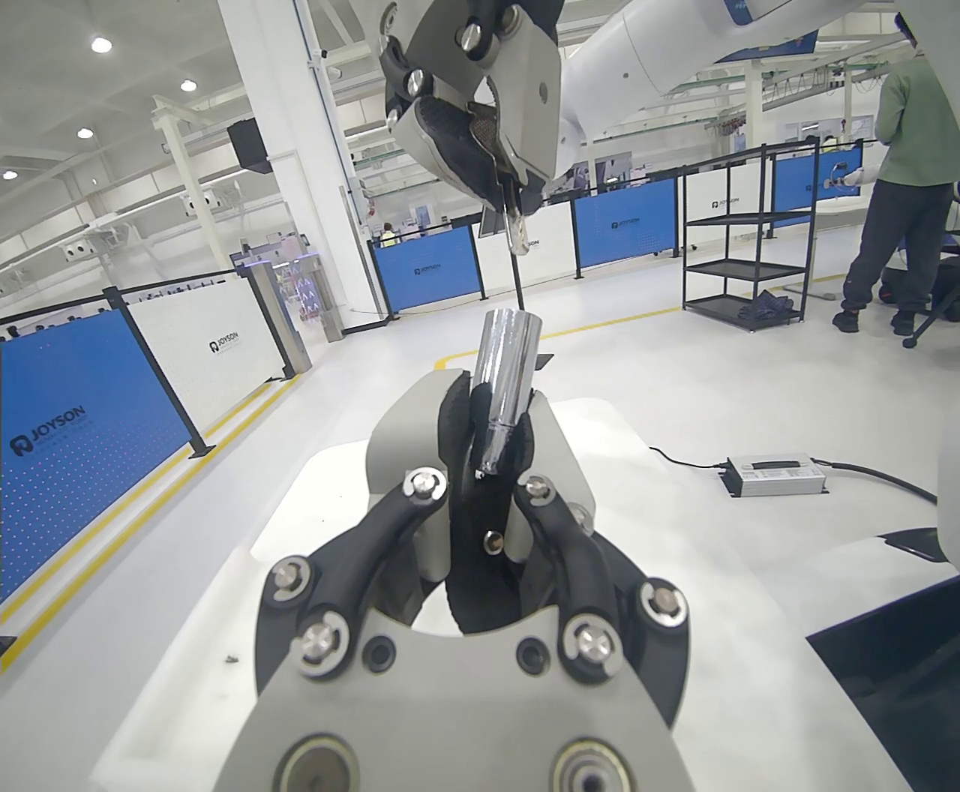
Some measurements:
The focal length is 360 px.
1. width of the shiny metal cylinder?
In reality, the shiny metal cylinder is 1.8 centimeters wide.
2. Guess how far the shiny metal cylinder is from the lens.
The distance between the lens and the shiny metal cylinder is 11.2 centimeters.
3. Okay, and how long is the shiny metal cylinder?
Tip to tip, the shiny metal cylinder measures about 5.1 centimeters.
